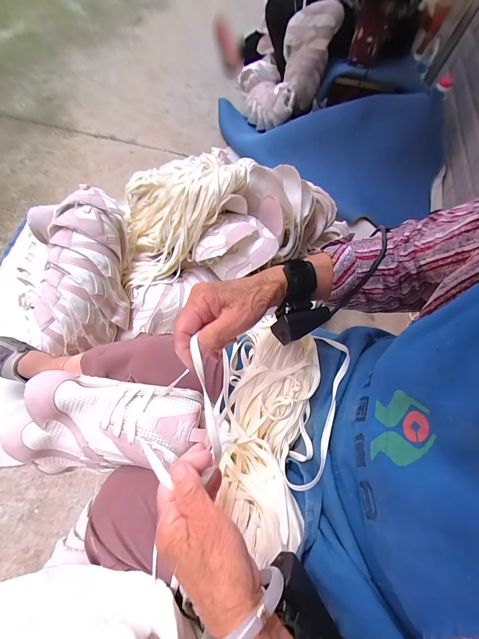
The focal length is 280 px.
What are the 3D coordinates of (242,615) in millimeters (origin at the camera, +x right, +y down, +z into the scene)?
(2, 184, 177)

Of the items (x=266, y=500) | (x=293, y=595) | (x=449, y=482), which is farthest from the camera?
(x=266, y=500)

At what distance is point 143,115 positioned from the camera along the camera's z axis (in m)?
1.42

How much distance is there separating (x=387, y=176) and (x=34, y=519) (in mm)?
1907

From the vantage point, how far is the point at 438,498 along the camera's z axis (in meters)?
0.20

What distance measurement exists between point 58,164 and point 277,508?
4.630ft

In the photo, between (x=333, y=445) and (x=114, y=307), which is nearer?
(x=333, y=445)

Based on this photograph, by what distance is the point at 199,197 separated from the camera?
25.04 inches

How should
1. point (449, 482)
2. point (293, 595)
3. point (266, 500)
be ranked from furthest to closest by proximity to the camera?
point (266, 500) → point (293, 595) → point (449, 482)

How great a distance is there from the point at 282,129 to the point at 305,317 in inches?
50.85

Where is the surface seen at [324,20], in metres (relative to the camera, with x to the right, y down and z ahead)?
(0.329, -1.160, 1.106)

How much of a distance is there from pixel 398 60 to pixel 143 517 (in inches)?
74.26

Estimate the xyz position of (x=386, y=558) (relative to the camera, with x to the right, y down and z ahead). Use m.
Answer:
(0.119, 0.193, 0.231)

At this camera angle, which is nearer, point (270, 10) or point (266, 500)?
point (266, 500)

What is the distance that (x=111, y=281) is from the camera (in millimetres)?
653

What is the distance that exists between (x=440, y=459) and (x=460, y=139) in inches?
48.18

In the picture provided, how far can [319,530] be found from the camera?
11.44 inches

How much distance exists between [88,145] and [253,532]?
1506mm

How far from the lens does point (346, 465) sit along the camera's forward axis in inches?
12.02

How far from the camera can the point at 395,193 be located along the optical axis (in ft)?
5.19

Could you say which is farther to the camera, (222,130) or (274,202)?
(222,130)

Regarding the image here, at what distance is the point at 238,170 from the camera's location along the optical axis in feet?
2.19

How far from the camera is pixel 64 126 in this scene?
131.7cm
